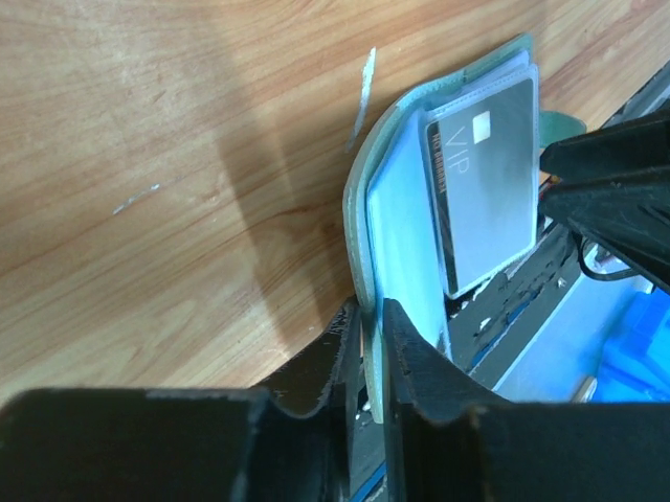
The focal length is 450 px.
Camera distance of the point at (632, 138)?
0.173 metres

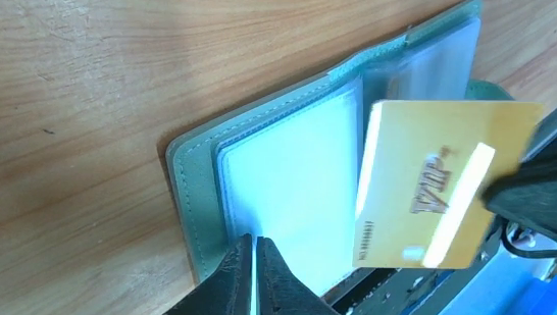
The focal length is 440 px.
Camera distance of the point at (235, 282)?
0.101 metres

